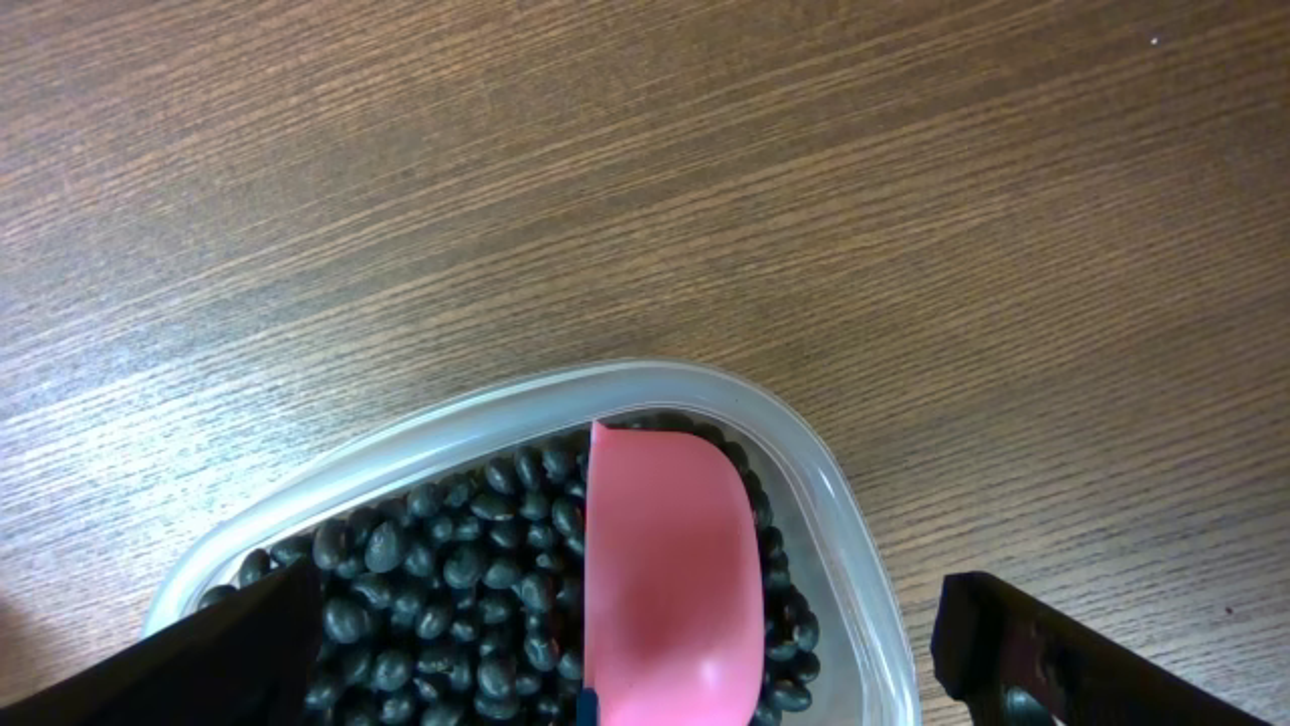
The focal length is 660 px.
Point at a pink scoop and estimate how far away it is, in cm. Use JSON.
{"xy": [674, 638], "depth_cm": 12.8}
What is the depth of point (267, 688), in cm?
8.2
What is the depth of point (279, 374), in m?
0.21
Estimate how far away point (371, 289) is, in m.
0.21
